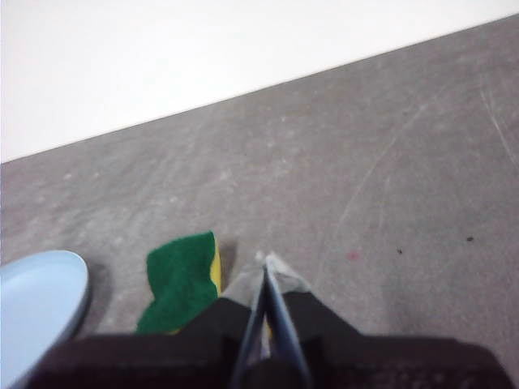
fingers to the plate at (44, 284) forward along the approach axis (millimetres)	229
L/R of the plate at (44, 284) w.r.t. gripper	left
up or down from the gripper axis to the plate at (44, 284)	down
